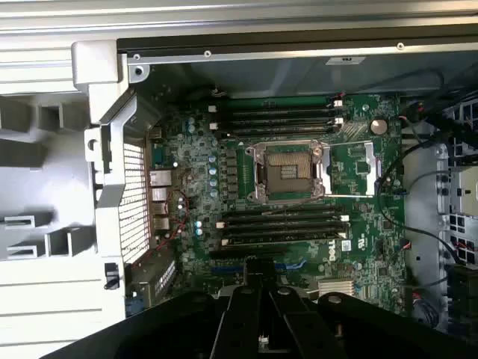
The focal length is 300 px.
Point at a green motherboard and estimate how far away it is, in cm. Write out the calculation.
Location: (329, 239)
Edge pixels: (167, 209), (376, 204)
Span in the image = sqrt((376 - 167)**2 + (209 - 204)**2) = 209 px
Real span ~ 25.8 cm
Distance = focal length * real span / span in the image = 300 * 25.8 / 209 = 37.0 cm
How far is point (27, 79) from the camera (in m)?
0.370
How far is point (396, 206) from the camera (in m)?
0.365
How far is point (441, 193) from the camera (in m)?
0.379
